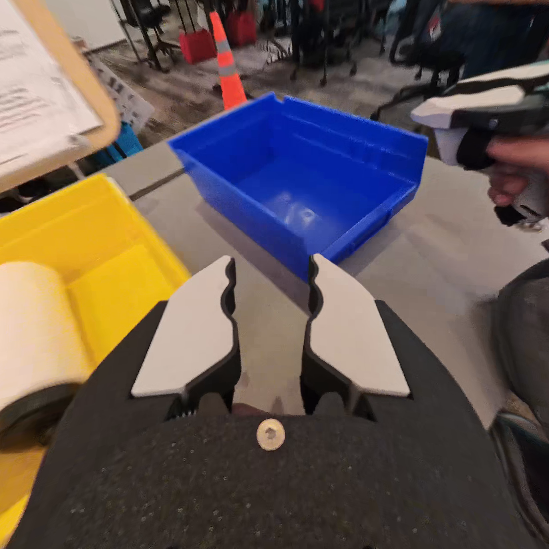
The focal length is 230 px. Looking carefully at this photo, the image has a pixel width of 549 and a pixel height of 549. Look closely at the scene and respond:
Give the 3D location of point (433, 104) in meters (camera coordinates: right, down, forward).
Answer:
(0.149, -0.159, 0.215)

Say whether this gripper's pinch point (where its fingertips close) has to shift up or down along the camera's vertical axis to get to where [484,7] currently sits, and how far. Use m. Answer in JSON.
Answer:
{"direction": "up", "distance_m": 1.312}

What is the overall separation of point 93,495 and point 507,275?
38.6 cm

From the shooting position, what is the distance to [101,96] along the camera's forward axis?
32.7 cm

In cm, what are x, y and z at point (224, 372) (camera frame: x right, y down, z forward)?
(-1.5, 2.9, 6.9)

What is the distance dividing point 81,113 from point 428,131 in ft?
4.65

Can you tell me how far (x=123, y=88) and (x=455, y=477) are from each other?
8.236 feet

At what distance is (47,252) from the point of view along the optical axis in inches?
12.03

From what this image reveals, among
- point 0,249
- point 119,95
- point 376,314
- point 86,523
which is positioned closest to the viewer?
point 86,523

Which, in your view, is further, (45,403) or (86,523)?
(45,403)

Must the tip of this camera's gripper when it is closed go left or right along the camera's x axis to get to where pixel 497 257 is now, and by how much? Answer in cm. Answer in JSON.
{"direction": "right", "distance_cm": 28.0}

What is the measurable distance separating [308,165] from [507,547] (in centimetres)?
46.6

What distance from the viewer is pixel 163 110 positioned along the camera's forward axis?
8.124 feet

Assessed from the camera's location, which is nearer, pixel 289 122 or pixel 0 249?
pixel 0 249

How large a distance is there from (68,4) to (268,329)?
615.7 cm

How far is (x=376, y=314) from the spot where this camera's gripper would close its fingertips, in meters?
0.07

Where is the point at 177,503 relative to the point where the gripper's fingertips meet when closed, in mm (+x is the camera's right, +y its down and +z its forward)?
(-16, 50, -103)

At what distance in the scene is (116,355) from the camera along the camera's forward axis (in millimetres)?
70

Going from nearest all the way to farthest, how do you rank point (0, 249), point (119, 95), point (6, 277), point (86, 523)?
point (86, 523), point (6, 277), point (0, 249), point (119, 95)

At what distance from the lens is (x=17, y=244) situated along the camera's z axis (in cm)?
28.4

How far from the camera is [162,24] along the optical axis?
4.20 m

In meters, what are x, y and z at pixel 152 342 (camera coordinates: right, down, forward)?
(-0.039, 0.022, 0.074)

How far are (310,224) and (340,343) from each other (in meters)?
0.30

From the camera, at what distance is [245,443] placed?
0.05 meters

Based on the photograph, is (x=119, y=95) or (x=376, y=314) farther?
(x=119, y=95)

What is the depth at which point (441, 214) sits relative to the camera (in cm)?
33.7

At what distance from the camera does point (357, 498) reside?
0.134 ft
